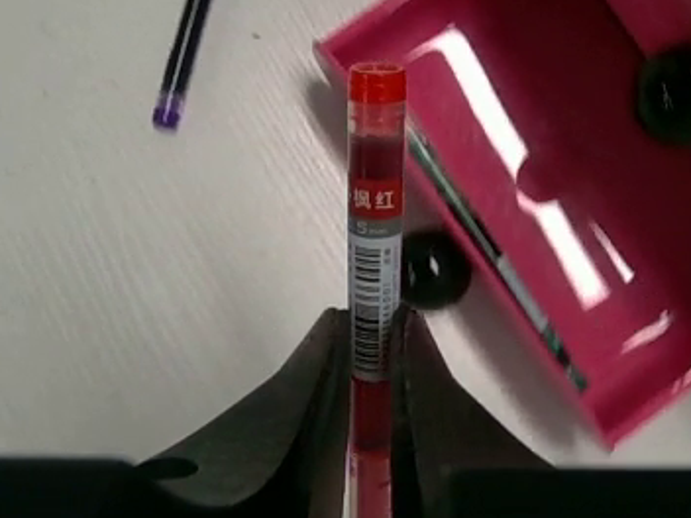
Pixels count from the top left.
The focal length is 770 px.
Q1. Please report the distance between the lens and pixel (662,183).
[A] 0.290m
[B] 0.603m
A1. [A]

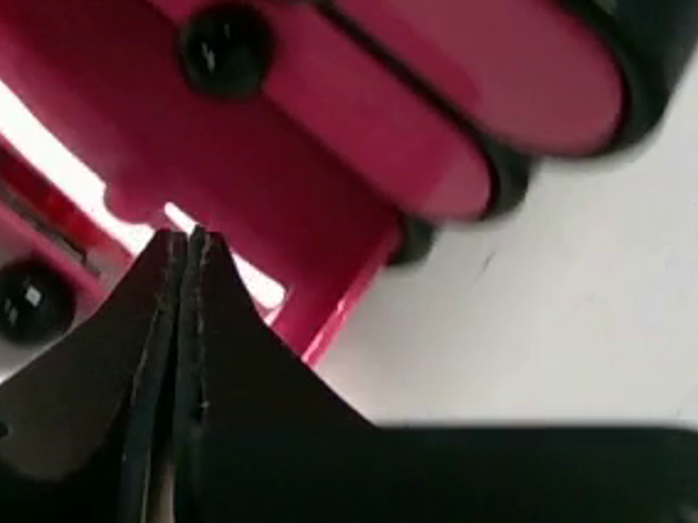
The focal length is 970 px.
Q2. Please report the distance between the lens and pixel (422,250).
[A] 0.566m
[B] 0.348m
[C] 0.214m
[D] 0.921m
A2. [B]

